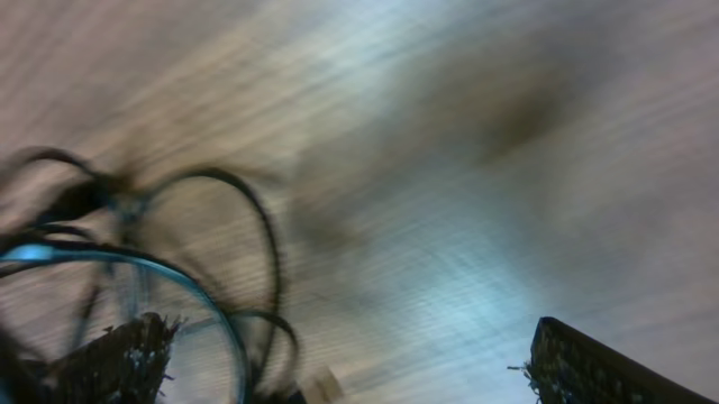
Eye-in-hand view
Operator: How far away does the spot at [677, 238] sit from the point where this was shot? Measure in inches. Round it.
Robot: 5 in.
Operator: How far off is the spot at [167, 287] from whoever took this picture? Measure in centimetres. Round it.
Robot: 21 cm.
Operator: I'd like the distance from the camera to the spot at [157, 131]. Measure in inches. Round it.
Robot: 7 in.
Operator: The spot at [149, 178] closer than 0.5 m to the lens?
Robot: Yep.
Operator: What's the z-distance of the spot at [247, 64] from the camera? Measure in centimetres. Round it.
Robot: 15 cm.
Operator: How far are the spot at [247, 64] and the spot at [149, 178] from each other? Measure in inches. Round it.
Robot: 3 in.
